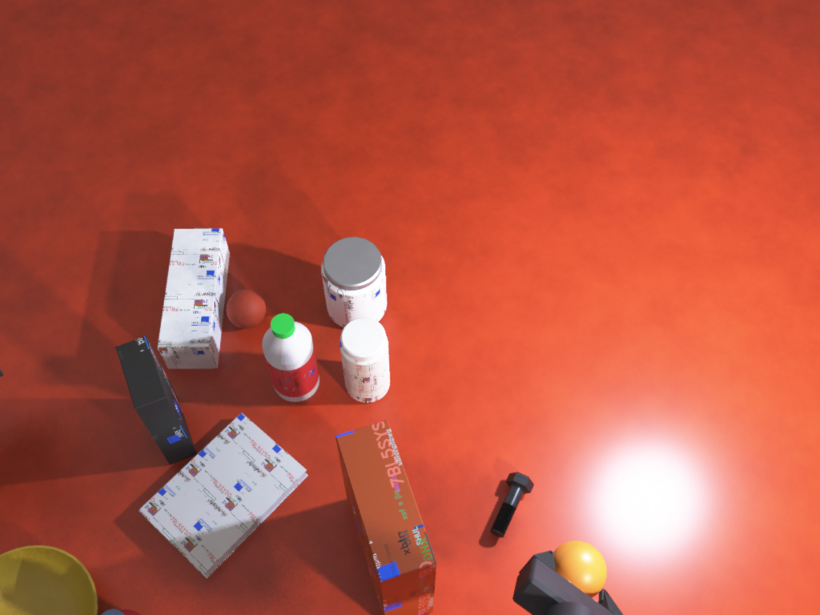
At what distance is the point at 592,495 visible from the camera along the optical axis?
4.118 feet

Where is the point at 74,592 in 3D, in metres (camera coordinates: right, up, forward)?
(-0.420, -0.357, 1.181)

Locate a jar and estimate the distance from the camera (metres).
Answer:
[354, 280], 1.280 metres

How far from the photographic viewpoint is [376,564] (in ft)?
3.231

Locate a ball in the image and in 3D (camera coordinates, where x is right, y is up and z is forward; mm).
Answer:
(581, 566), at (191, -288, 1045)

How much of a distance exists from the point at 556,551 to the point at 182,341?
1.895 feet

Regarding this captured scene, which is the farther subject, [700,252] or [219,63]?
[219,63]

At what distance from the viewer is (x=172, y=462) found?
127.4 centimetres

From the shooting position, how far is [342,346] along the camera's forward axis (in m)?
1.217

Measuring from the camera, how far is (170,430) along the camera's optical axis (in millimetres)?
1197

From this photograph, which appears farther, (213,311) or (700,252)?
(700,252)

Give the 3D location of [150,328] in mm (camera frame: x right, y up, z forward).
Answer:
(-382, -31, 1385)

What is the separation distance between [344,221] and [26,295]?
19.36 inches

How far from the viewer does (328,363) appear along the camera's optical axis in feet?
4.447

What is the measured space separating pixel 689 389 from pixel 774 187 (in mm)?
404

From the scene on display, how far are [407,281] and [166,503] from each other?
47.4 centimetres

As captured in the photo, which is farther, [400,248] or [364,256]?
[400,248]

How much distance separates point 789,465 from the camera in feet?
4.184

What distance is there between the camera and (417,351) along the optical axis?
1.365 metres
